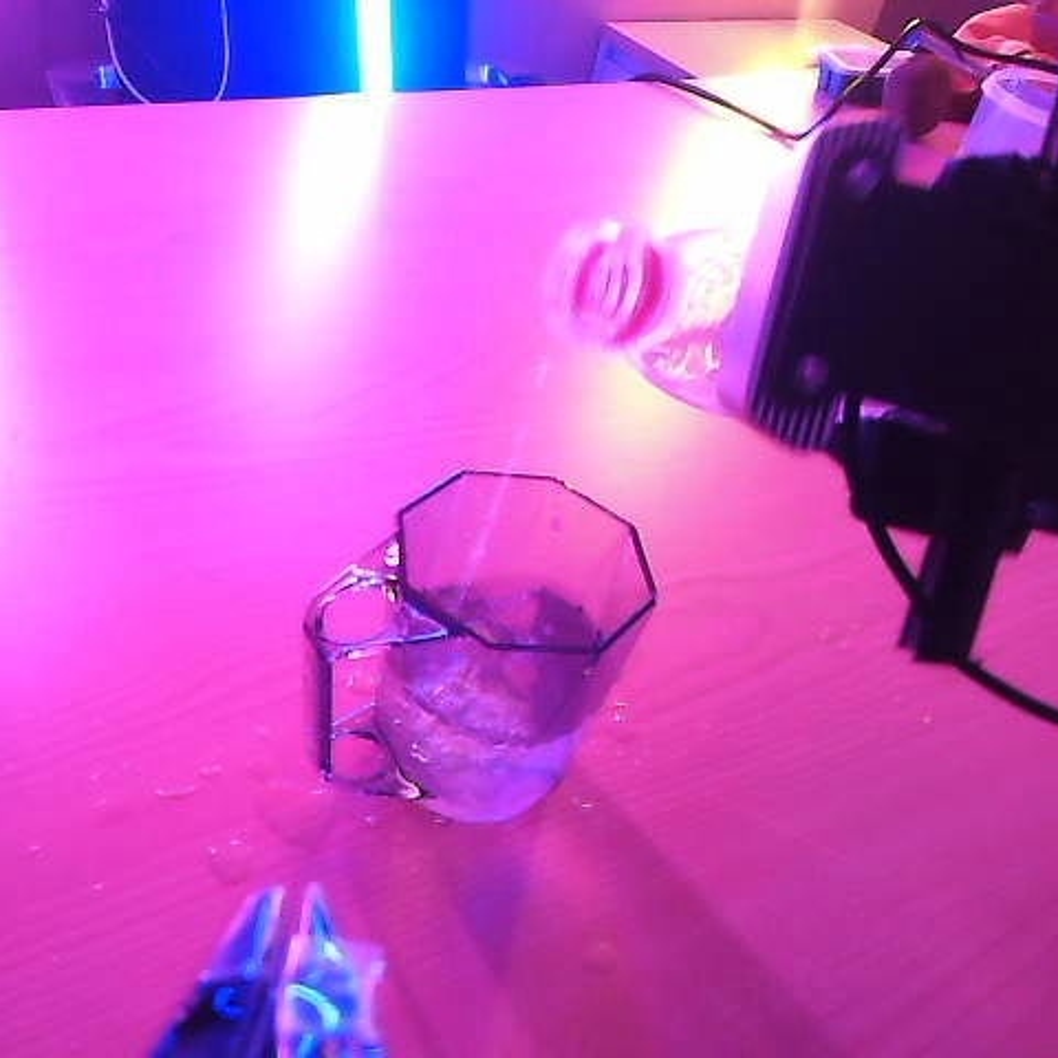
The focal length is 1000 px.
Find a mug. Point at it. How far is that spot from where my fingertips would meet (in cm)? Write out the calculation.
Where the fingertips would meet: at (291, 932), depth: about 9.5 cm
Mug: at (494, 673), depth: about 28.4 cm
Ahead = object depth - fingertip depth = 28.4 - 9.5 = 18.9 cm
Right of the fingertips: about 3.9 cm
Down from the fingertips: about 0.2 cm
Total distance = sqrt(ahead^2 + right^2 + down^2) = sqrt(18.9^2 + 3.9^2 + 0.2^2) = 19.3 cm
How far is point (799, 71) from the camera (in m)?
1.098
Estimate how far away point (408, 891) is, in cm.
32.9
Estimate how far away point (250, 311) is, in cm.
58.8
